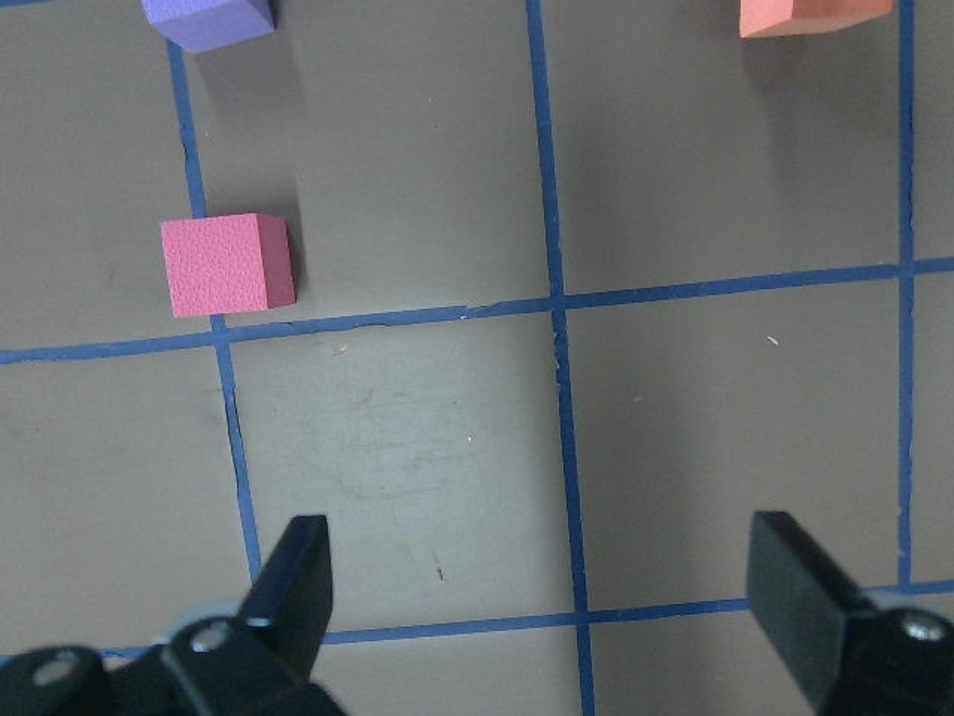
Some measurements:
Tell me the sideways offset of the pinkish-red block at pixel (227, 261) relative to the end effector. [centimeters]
18 cm to the left

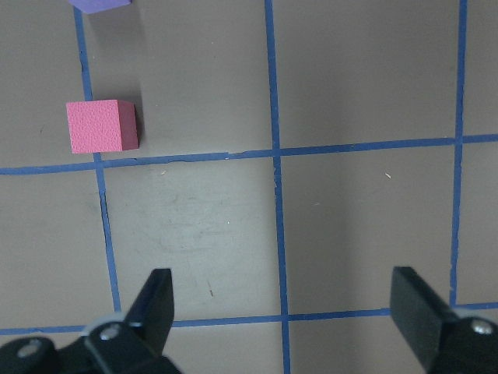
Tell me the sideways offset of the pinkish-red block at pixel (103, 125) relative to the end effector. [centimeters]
19 cm to the left

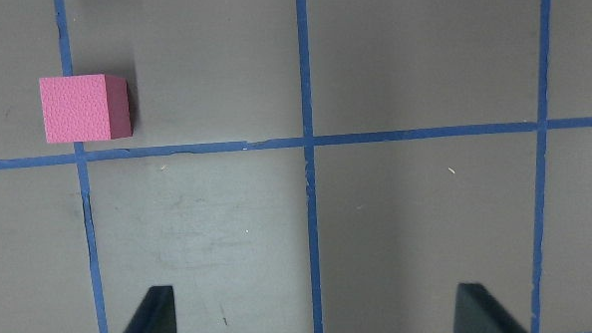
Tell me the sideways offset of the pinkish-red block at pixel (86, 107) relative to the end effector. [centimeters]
19 cm to the left

